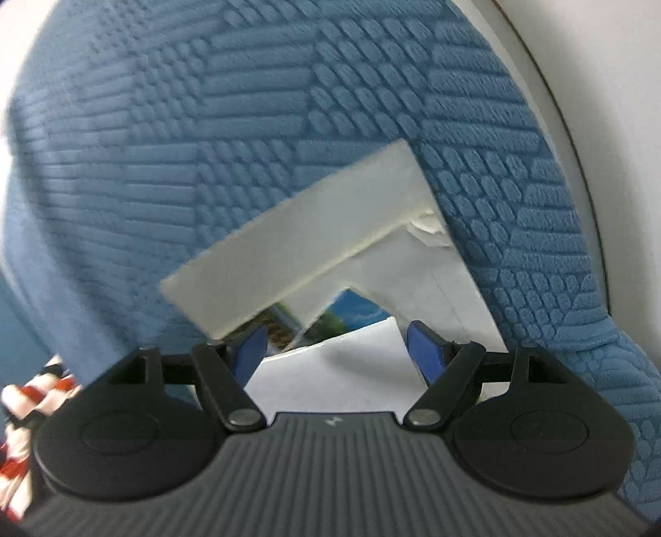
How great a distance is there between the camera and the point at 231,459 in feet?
0.14

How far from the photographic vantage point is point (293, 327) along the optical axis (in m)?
0.17

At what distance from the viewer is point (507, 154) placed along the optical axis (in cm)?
13.6

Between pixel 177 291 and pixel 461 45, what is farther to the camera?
pixel 177 291

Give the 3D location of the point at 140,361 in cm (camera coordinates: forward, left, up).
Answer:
(7.4, 5.8, -3.0)

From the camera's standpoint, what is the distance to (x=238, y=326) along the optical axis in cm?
17.6

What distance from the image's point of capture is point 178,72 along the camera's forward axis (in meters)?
0.14

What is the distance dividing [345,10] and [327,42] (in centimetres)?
2.3

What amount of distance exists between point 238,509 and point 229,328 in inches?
6.02

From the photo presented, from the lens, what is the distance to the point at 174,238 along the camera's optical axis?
16.8 centimetres

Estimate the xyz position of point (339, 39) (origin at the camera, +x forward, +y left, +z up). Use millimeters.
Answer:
(131, -1, 116)

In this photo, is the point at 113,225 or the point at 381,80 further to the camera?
the point at 113,225

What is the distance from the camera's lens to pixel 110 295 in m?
0.18

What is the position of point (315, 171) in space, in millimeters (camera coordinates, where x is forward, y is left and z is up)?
(152, 11, 45)

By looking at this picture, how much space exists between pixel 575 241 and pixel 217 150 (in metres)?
0.21

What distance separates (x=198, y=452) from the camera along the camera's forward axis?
43mm

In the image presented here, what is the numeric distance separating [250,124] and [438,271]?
0.13 meters

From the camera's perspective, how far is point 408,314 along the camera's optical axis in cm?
15.9

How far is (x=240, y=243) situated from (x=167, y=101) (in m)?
0.10
